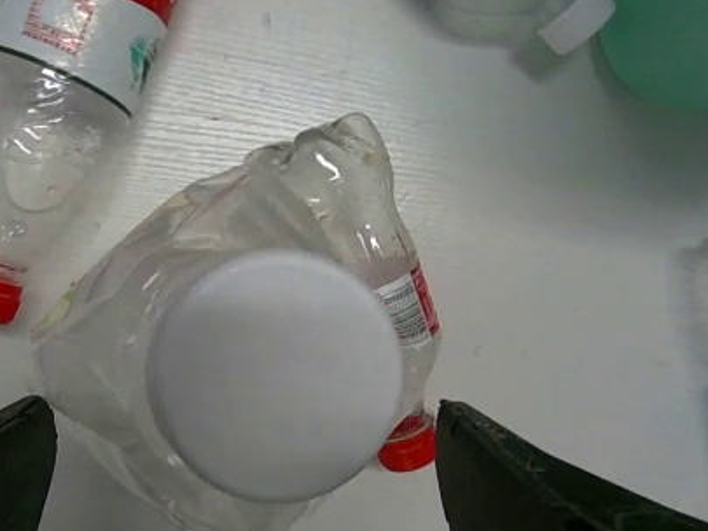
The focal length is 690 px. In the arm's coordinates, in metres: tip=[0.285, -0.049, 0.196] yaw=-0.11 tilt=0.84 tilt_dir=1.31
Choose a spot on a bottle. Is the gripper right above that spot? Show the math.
Bottle: at (83, 13)
Spot straight below the gripper: (241, 415)
Offset right in the picture ≈ -0.045 m
Offset up in the picture ≈ 0.130 m
Picture right, in the arm's axes = (cos(yaw), sin(yaw)) = (cos(-0.11), sin(-0.11)) = (0.994, -0.110)
Picture up, in the arm's axes = (-sin(yaw), cos(yaw)) = (0.110, 0.994)
Move = offset right × picture right + offset up × picture up = -0.045 × (0.994, -0.110) + 0.130 × (0.110, 0.994) = (-0.030, 0.134) m
Goal = tip + move = (0.285, -0.049) + (-0.030, 0.134) = (0.255, 0.085) m
Length of the move = √((-0.030)² + 0.134²) = 0.137 m
Lined up (within 0.02 m)? 0.137 ≥ 0.02, so no
